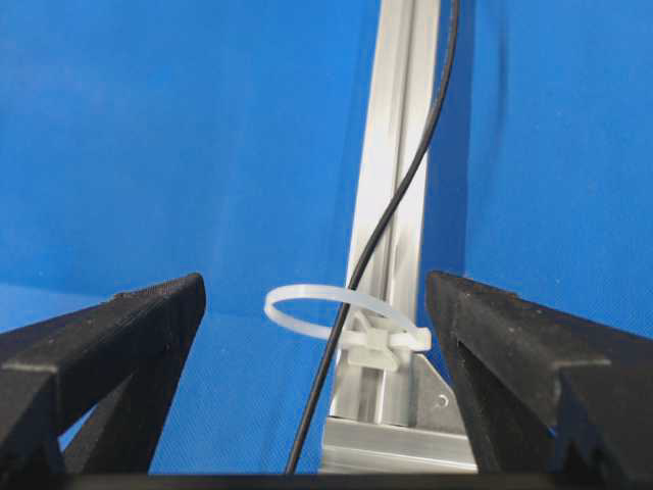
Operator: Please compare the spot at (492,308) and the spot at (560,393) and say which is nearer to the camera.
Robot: spot at (560,393)
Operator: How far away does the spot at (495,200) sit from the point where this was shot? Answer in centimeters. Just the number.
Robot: 31.4
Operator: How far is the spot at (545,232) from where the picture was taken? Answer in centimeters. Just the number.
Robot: 30.7
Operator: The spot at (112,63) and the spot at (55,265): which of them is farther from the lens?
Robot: spot at (112,63)
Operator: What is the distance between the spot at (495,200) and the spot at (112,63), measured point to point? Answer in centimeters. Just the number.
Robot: 21.2
